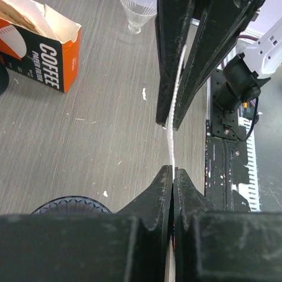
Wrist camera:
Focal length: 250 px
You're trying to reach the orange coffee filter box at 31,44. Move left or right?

Left

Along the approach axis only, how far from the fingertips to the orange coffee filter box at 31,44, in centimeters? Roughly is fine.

30 cm

